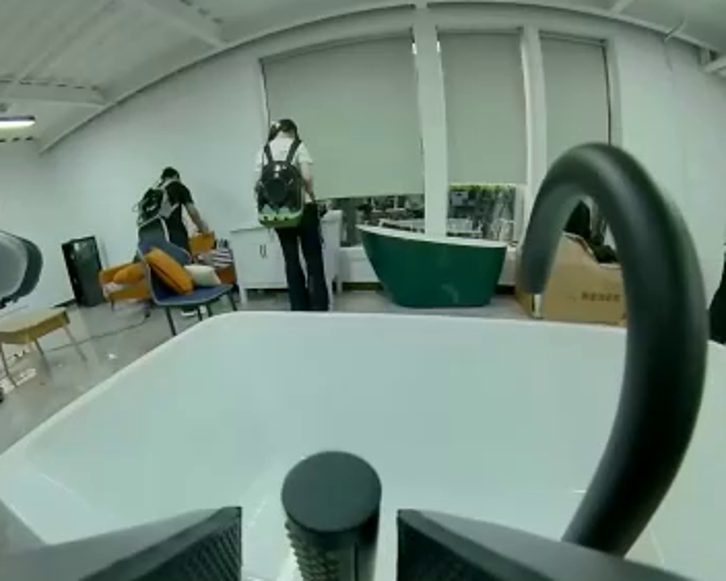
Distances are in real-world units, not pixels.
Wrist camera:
**Question:** Please determine how far apart pixel 535,114 and pixel 133,227 are.
**Answer:** About 4.5m

**Question:** Distance of pixel 535,114 from the lens?
**Answer:** About 2.6m

**Question:** Less than 2m from the camera: is that where pixel 318,332 is? Answer yes or no.
**Answer:** Yes

**Question:** Seen from the camera, which is farther off, pixel 211,260 or pixel 460,295?
**Answer:** Pixel 211,260

**Question:** What's the straight distance from pixel 343,225 over to pixel 460,295?
**Answer:** About 1.4m

**Question:** Distance of pixel 133,227 from camera < 6.9m? Answer yes or no.
**Answer:** Yes

